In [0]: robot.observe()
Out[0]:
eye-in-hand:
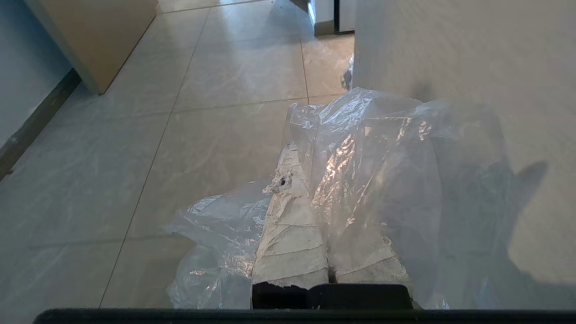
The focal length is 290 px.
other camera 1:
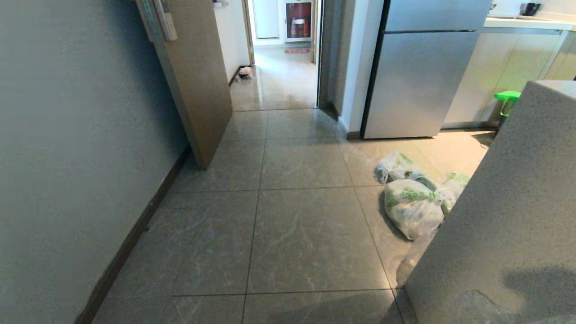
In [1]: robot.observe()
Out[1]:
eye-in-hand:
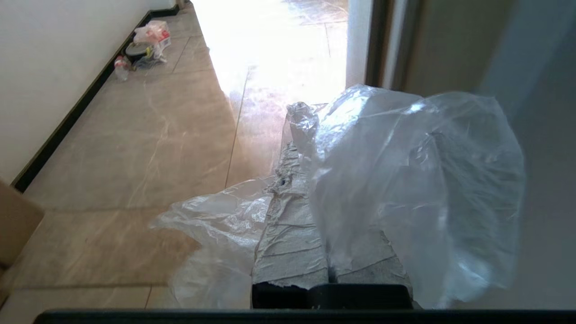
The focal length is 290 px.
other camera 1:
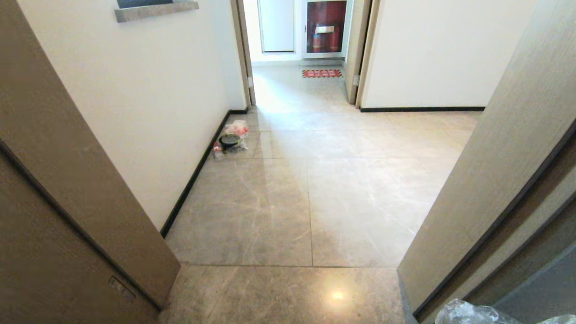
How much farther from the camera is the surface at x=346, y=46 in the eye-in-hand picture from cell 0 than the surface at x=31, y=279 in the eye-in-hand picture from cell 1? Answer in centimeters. 69
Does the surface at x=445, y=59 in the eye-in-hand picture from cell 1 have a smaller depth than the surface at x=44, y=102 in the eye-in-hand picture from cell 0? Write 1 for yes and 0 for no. 1
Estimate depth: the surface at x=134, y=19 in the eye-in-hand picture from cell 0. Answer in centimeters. 180
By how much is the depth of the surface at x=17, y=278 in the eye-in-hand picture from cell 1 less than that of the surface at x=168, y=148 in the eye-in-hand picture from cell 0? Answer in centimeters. 31
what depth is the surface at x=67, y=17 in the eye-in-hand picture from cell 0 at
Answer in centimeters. 126
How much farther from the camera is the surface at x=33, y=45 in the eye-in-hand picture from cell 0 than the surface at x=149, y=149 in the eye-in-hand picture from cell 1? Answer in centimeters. 19
